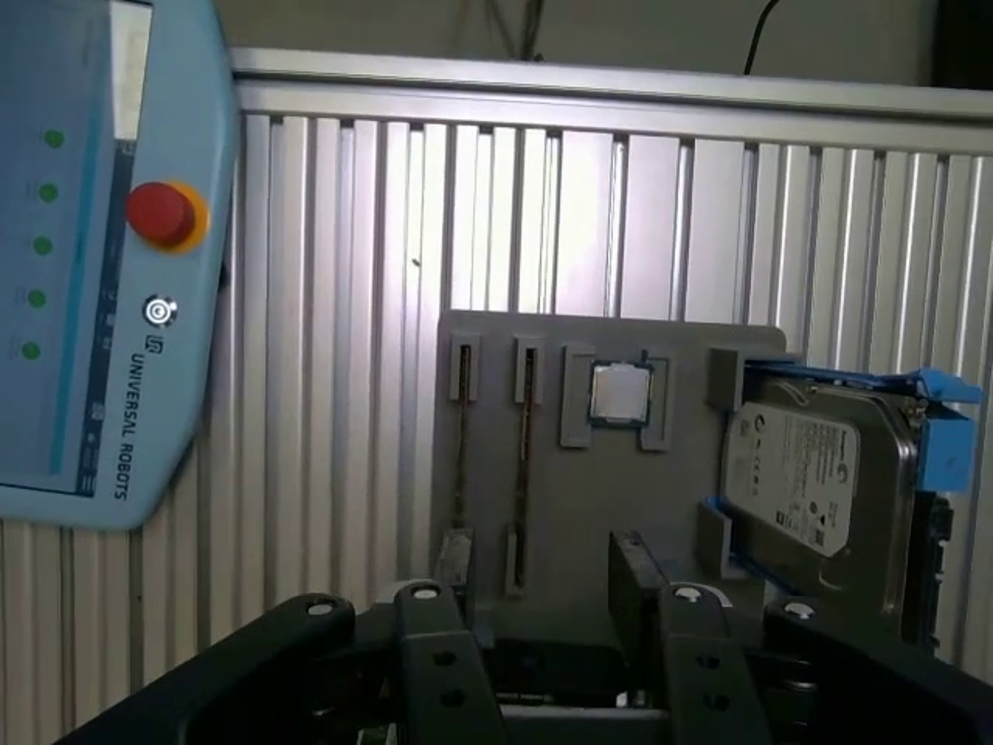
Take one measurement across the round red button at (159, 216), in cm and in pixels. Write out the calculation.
Real size ≈ 2.8 cm
Edge pixels: (148, 239), (173, 188)
Size in the image = √((173 - 148)² + (239 - 188)²) = 57 px
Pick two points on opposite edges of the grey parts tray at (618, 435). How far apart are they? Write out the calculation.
Real size ≈ 17.0 cm
Edge pixels: (434, 472), (717, 486)
Size in the image = √((717 - 434)² + (486 - 472)²) = 283 px
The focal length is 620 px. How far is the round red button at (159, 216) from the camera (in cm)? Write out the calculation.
Depth = focal length × real size / size in the image = 620 × 2.8 / 57 = 30.5 cm
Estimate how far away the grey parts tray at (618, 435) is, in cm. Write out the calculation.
Depth = focal length × real size / size in the image = 620 × 17.0 / 283 = 37.2 cm
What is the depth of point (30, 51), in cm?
31.1
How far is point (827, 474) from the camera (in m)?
0.264
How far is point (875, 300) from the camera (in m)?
0.373
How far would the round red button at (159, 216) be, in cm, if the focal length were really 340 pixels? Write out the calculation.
Depth = focal length × real size / size in the image = 340 × 2.8 / 57 = 16.7 cm
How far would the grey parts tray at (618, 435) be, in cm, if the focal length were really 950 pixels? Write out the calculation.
Depth = focal length × real size / size in the image = 950 × 17.0 / 283 = 57.1 cm
